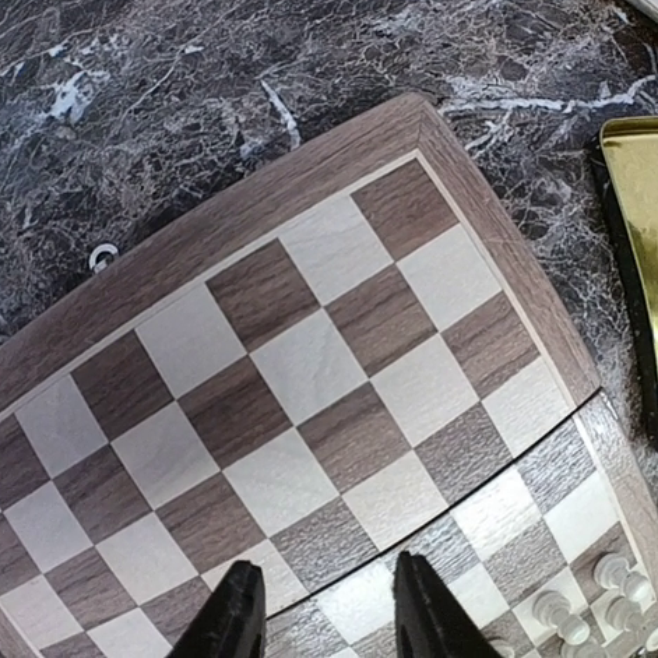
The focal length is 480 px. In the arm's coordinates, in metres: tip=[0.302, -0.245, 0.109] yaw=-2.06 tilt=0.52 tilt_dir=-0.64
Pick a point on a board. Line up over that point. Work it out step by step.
Board: pixel (303, 394)
Where the gripper would land: (312, 495)
Gap right in the picture ≈ -0.002 m
Gap up in the picture ≈ 0.036 m
Picture right, in the arm's axes = (cos(yaw), sin(yaw)) = (cos(-2.06), sin(-2.06)) = (-0.470, -0.883)
Picture up, in the arm's axes = (-sin(yaw), cos(yaw)) = (0.883, -0.470)
Move = gap right × picture right + gap up × picture up = -0.002 × (-0.470, -0.883) + 0.036 × (0.883, -0.470) = (0.033, -0.015) m
Goal = tip + move = (0.302, -0.245) + (0.033, -0.015) = (0.335, -0.260) m
Distance to move = √(0.033² + (-0.015)²) = 0.036 m
Already lined up (within 0.02 m)? 0.036 ≥ 0.02, so no
